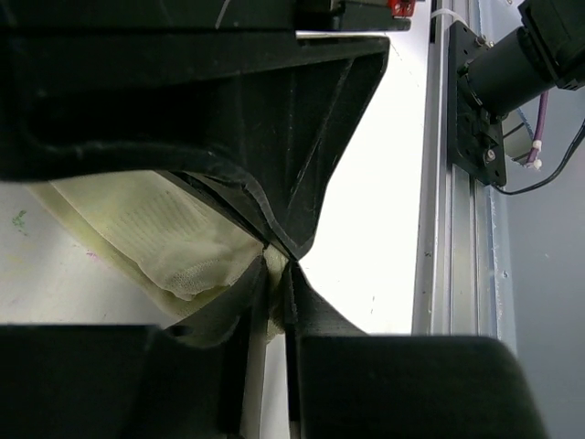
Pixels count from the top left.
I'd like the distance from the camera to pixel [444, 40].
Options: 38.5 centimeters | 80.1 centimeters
38.5 centimeters
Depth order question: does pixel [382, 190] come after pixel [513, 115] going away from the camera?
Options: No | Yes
No
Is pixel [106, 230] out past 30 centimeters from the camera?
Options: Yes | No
No
